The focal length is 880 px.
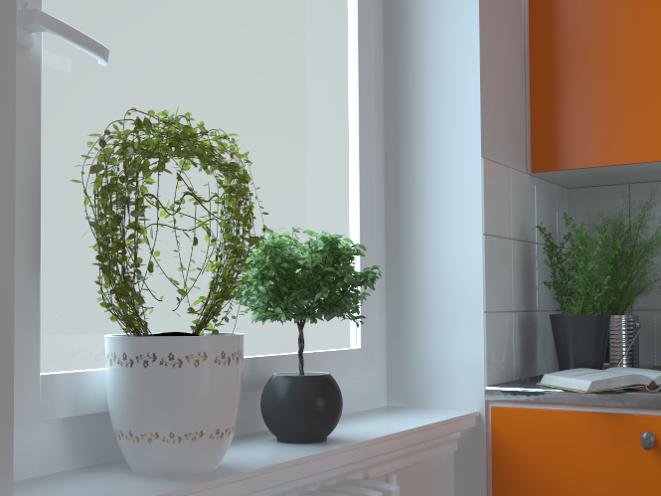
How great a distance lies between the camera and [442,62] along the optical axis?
2.20 meters

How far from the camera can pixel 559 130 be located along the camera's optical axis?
7.72 ft

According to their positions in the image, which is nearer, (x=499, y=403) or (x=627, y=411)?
(x=627, y=411)

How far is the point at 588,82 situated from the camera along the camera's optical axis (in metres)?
2.32

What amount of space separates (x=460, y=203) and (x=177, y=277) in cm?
85

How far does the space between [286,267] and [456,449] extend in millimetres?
791

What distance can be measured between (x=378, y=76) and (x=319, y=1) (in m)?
0.31

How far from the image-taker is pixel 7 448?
1050 mm

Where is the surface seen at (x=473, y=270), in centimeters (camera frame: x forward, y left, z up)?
(213, -35, -6)

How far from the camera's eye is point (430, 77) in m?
2.22

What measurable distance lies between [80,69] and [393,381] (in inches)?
46.2

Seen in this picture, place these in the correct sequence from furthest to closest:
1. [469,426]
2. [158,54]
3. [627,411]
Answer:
1. [469,426]
2. [627,411]
3. [158,54]

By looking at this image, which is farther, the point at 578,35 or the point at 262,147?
the point at 578,35

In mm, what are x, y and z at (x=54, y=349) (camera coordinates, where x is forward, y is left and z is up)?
(1327, 418, -154)

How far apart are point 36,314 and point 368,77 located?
1.15 meters

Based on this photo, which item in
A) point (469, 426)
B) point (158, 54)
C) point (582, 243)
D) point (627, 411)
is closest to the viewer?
point (158, 54)

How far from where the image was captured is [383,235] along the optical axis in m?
2.25

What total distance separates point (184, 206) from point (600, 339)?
1144mm

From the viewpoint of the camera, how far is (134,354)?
1.28 m

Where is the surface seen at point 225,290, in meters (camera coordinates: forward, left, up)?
(1.48, 0.18, -0.07)

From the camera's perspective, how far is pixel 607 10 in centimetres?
230

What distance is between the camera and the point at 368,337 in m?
2.12
